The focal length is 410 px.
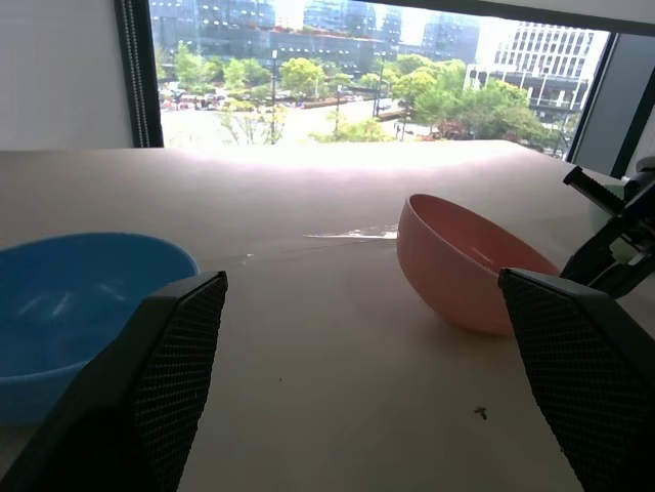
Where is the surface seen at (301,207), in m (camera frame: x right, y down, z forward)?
(-0.031, -0.043, 0.483)

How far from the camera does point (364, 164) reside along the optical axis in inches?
26.21

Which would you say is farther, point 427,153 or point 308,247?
point 427,153

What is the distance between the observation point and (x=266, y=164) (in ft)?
2.06

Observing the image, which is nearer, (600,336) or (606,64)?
(600,336)

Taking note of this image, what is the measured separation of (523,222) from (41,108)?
770 mm

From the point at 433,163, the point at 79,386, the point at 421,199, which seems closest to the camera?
the point at 79,386

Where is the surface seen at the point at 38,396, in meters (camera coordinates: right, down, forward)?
(-0.123, 0.064, 0.177)

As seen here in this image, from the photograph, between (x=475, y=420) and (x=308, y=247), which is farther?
(x=308, y=247)

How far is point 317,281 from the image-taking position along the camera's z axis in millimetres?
337

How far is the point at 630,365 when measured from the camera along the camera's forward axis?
6.2 centimetres

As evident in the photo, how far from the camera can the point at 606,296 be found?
3.01 inches

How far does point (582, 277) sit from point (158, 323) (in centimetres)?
28.1

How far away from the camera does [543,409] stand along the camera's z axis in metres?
0.08

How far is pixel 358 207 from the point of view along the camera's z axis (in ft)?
1.62

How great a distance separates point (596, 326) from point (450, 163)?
69.3 centimetres

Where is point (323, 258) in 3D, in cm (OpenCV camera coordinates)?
(-0.4, 1.3, 37.2)

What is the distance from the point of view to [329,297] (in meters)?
0.31

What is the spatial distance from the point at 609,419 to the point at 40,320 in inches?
11.27

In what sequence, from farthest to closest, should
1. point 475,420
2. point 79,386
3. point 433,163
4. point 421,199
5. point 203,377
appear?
1. point 433,163
2. point 421,199
3. point 475,420
4. point 203,377
5. point 79,386

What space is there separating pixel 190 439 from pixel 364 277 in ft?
0.90

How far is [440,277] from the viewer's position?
25.9 centimetres

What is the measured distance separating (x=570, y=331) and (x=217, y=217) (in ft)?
1.30
